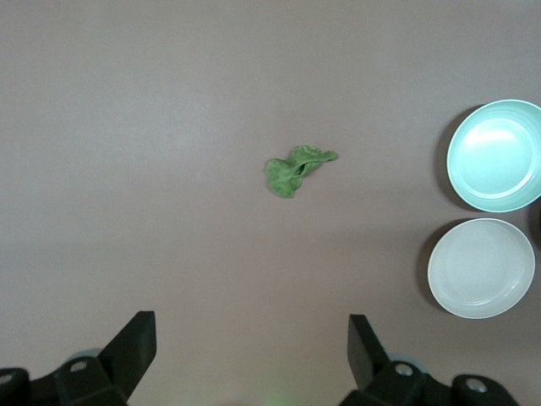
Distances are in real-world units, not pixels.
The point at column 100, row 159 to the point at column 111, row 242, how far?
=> approx 16.2 cm
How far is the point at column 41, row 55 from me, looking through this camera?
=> Around 58.9 cm.
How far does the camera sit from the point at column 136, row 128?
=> That's 60.6 cm.
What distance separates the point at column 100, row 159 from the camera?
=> About 61.6 cm from the camera.
